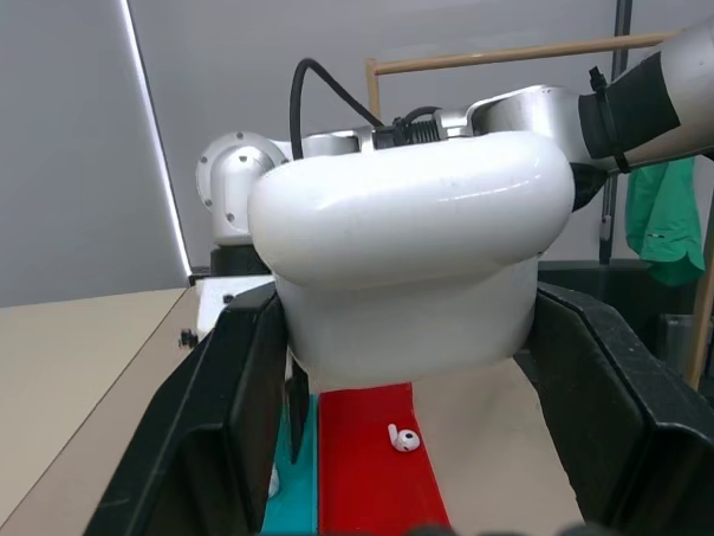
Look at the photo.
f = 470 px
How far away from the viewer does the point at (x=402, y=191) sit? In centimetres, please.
7.2
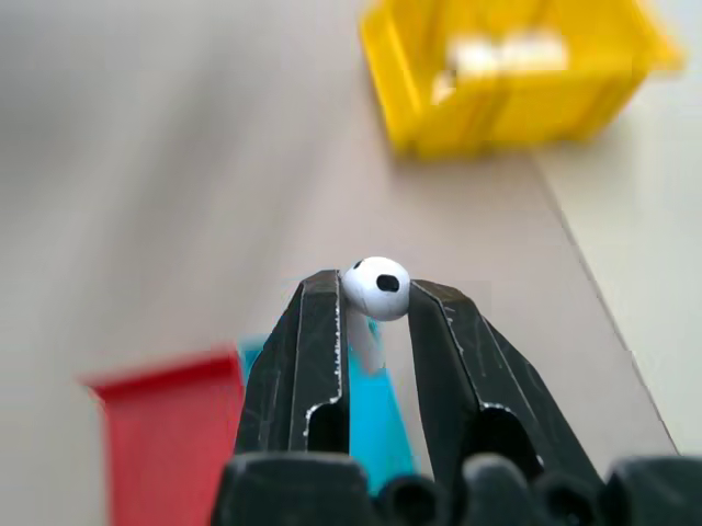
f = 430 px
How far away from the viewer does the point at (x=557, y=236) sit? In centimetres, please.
27.9
